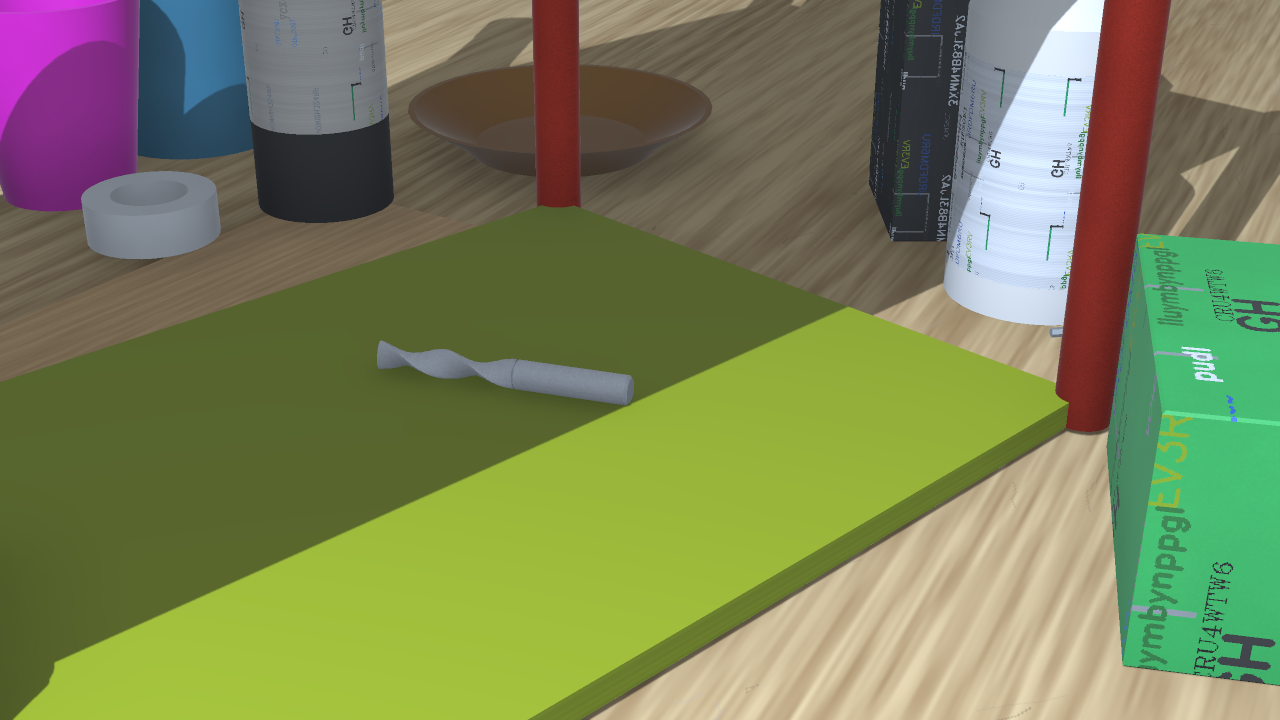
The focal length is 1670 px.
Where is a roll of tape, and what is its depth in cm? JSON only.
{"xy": [155, 226], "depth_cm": 68.1}
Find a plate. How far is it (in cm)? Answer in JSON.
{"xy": [604, 116], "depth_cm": 85.7}
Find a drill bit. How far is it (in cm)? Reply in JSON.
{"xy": [515, 374], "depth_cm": 55.3}
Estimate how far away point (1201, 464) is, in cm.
41.1
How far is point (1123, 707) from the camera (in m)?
0.42
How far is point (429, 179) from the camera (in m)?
0.78
